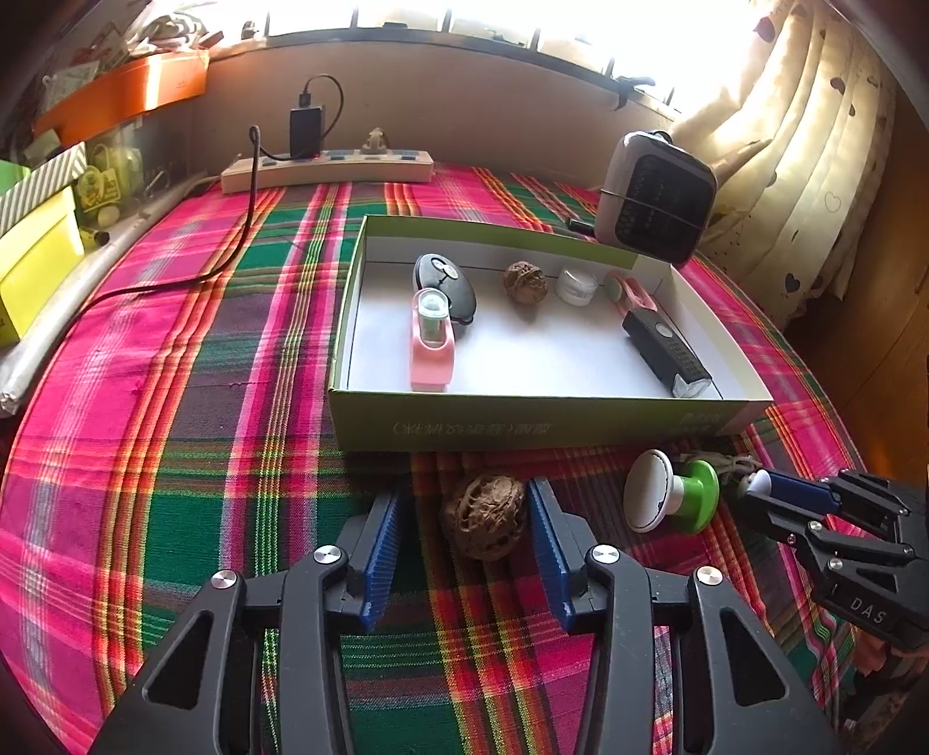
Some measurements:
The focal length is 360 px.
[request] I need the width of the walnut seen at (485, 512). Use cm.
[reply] 2.8 cm.
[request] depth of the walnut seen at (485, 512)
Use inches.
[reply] 4.2 in.
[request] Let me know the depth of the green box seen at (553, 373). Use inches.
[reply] 7.2 in.
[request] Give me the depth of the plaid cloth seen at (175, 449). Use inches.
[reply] 4.5 in.
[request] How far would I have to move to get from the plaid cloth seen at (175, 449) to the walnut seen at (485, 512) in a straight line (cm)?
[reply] 13.1 cm.
